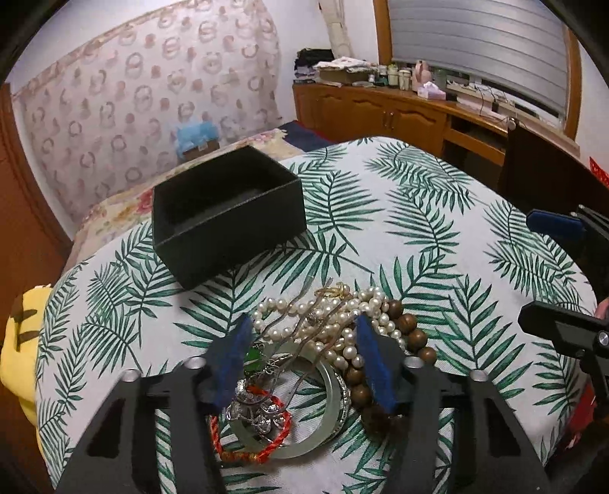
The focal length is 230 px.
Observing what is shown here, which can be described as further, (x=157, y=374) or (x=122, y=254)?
(x=122, y=254)

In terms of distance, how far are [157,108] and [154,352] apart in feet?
6.637

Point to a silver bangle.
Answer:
(335, 395)

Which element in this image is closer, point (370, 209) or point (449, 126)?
point (370, 209)

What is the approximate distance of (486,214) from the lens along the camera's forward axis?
218 mm

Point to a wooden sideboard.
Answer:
(400, 110)

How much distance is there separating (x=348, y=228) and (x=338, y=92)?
5.576 feet

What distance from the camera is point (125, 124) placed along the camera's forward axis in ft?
3.971

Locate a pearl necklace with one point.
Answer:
(335, 319)

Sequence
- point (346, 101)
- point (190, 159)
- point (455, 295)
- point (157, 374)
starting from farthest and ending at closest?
point (190, 159) → point (346, 101) → point (455, 295) → point (157, 374)

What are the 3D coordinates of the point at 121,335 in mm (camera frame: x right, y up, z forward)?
(-169, -71, 160)

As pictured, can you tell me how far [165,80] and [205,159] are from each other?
1015mm

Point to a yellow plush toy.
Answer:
[19,342]

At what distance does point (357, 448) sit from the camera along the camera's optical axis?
0.098 meters

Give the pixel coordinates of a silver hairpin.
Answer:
(301, 323)

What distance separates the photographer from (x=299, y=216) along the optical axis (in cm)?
20.5

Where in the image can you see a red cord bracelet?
(251, 448)

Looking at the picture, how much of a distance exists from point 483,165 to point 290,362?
135.0 cm

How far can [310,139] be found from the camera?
1.124 meters

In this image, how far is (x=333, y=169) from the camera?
0.303 meters

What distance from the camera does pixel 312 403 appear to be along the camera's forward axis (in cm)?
12.1

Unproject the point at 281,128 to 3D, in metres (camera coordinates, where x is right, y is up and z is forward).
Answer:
(-0.145, 0.822, 1.313)

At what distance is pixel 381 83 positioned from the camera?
1.294 metres
